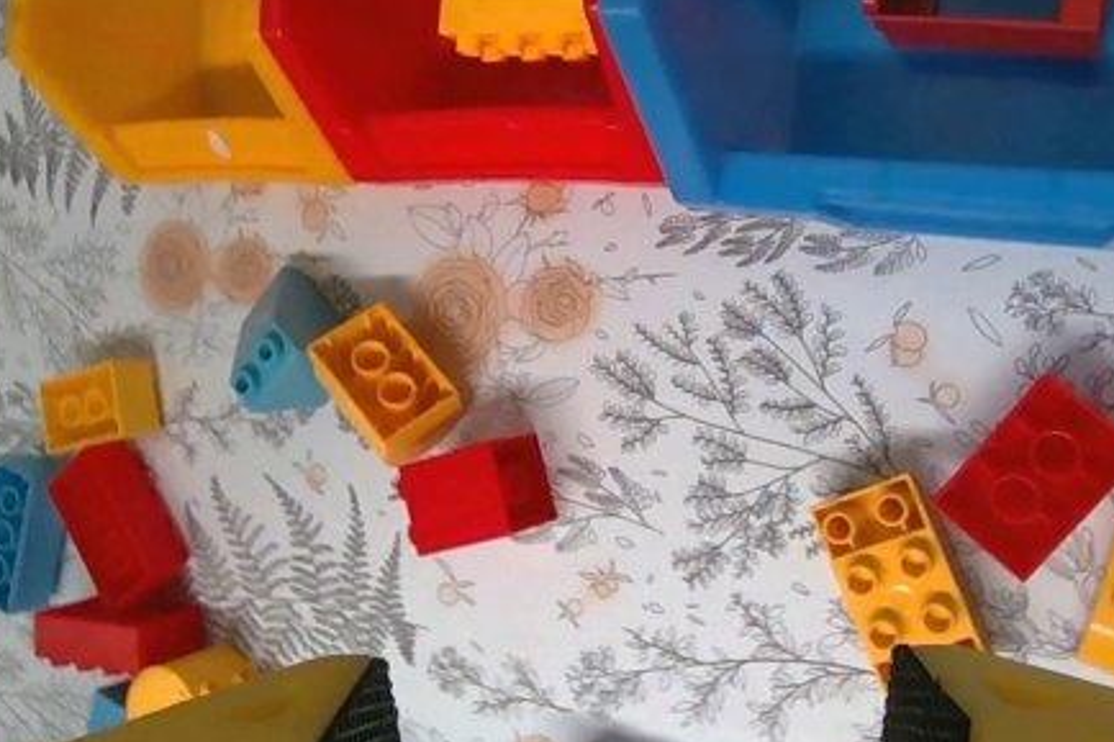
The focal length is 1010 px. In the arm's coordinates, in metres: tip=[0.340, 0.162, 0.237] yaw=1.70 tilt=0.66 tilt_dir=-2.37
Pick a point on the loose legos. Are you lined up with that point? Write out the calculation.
Loose legos: pixel (481, 491)
Going straight down, the gripper lands at: (942, 488)
Error right in the image ~ -0.144 m
Error up in the image ~ -0.005 m
Image right, in the arm's axes = (cos(yaw), sin(yaw)) = (cos(1.70), sin(1.70)) = (-0.129, 0.992)
Image up, in the arm's axes = (-sin(yaw), cos(yaw)) = (-0.992, -0.129)
Move = error right * image right + error up * image up = -0.144 * (-0.129, 0.992) + (-0.005) * (-0.992, -0.129) = (0.024, -0.142) m
New position = tip + move = (0.340, 0.162) + (0.024, -0.142) = (0.364, 0.020) m
Length of the move = sqrt(0.024**2 + (-0.142)**2) = 0.144 m
Lined up (within 0.02 m)? 0.144 >= 0.02, so no
